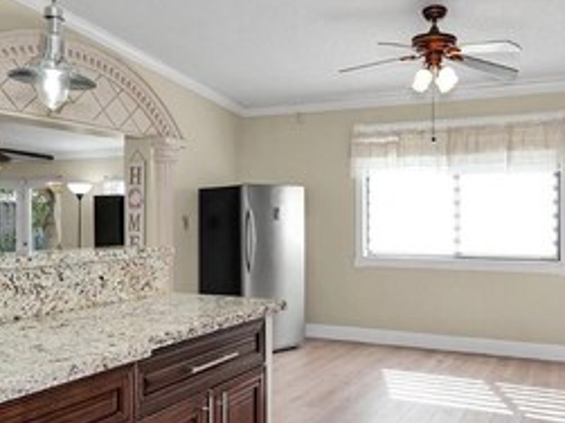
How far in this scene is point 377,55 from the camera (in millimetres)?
4399

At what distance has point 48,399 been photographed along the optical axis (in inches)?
56.0

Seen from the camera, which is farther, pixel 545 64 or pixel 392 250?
pixel 392 250

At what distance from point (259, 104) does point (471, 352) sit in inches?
131

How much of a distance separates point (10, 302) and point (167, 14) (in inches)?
95.7

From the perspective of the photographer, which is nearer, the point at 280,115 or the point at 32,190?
the point at 280,115

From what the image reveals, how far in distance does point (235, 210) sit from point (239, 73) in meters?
1.27

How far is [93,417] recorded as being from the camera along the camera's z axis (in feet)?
5.08

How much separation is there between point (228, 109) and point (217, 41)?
1.84 meters

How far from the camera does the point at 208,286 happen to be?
223 inches

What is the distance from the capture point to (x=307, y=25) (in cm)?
383

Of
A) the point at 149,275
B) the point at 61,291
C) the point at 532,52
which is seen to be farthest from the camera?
the point at 532,52

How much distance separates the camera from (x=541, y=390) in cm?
403

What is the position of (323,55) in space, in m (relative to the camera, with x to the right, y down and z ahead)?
(0.34, -1.21, 4.42)

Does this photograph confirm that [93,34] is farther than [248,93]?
No

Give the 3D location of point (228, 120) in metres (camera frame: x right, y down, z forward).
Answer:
(-0.54, -0.97, 6.12)

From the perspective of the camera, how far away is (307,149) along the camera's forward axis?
6043 millimetres

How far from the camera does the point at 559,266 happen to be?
16.0 feet

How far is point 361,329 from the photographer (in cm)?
576

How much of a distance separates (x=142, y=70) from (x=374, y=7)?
2.12 meters

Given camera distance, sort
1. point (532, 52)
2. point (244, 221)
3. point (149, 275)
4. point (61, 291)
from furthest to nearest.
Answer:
point (244, 221), point (532, 52), point (149, 275), point (61, 291)

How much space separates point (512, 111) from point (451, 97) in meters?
0.57

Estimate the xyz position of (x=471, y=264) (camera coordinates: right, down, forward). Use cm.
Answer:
(181, 50, 525)
